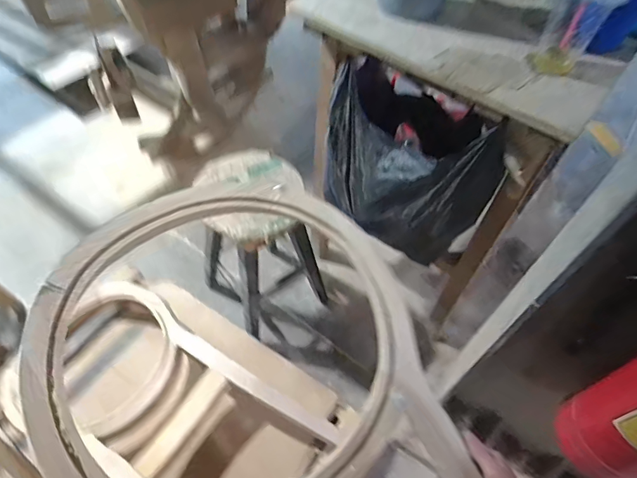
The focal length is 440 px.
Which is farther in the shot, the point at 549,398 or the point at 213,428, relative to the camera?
the point at 213,428

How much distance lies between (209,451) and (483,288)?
1.055m

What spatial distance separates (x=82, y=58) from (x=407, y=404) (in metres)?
1.979

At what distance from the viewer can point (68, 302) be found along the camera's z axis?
0.503m

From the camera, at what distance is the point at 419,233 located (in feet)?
3.389

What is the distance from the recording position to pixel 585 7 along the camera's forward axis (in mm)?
745

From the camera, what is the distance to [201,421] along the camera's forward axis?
112.7cm

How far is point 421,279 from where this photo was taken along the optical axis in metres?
1.662

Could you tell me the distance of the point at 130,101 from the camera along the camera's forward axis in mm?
1698

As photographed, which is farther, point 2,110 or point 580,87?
point 2,110

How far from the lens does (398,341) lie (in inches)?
23.11

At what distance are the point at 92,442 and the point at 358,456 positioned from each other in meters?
0.770

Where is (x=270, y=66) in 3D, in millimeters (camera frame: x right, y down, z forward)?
(-227, -820, 2083)

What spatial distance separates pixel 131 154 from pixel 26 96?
65.9 centimetres

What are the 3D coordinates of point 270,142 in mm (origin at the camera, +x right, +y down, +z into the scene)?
(-225, -455, 2069)

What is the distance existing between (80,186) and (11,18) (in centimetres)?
91.5

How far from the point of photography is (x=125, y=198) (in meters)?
1.822

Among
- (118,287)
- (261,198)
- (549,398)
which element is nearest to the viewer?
(261,198)

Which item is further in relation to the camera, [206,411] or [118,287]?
[118,287]

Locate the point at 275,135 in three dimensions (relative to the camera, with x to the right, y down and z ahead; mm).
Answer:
(-203, -485, 2057)

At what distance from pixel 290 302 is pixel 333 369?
0.287 metres

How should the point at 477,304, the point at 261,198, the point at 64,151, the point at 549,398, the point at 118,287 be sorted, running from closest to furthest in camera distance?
the point at 261,198, the point at 549,398, the point at 118,287, the point at 477,304, the point at 64,151

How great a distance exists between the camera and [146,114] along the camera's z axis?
1.801 m
